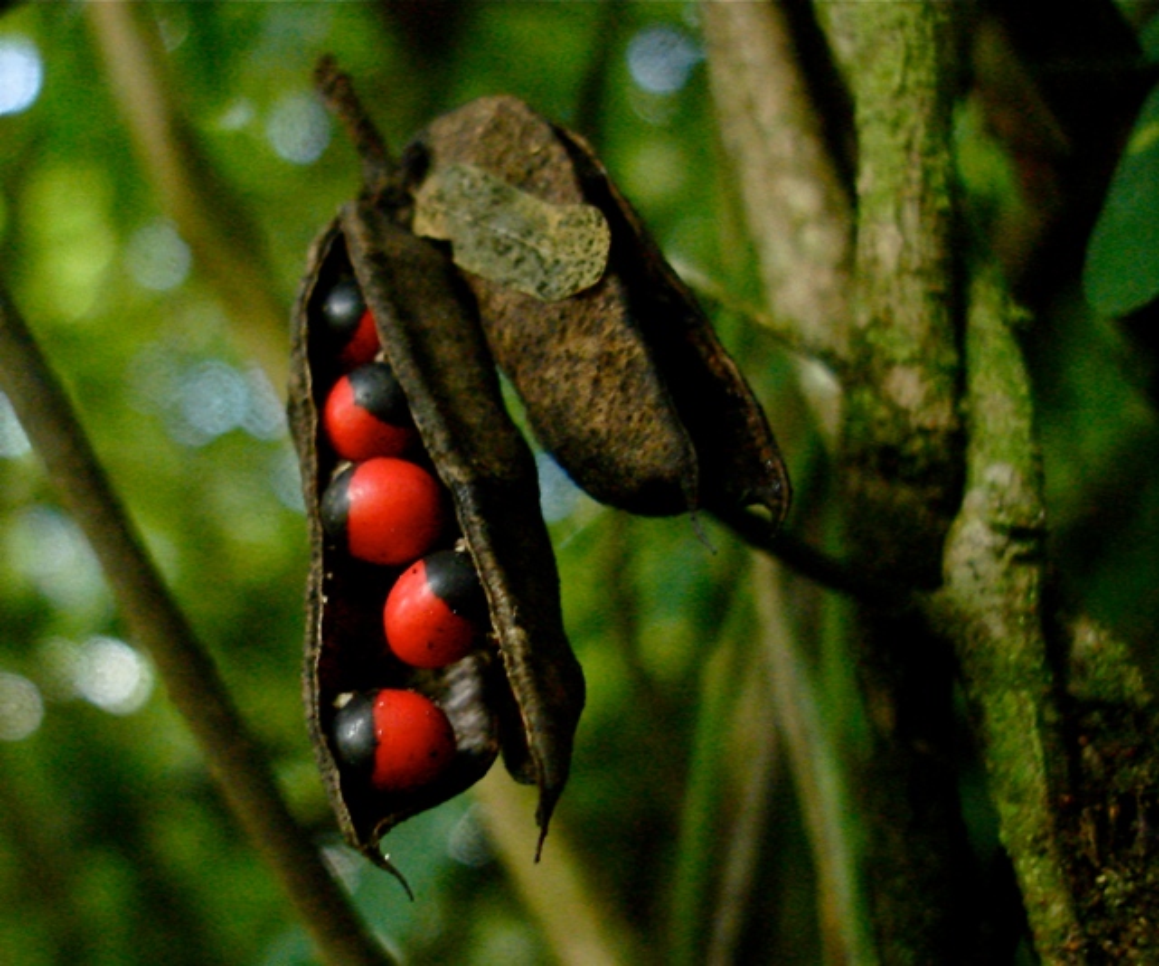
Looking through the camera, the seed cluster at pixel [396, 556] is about 10.2 cm away.
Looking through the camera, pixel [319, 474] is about 10.4 cm away.
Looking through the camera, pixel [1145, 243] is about 11.3 cm away.
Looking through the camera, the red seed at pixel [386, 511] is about 10.0 cm away.
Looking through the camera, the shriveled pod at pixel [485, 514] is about 9.6 cm away.
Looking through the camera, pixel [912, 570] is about 10.7 cm away.
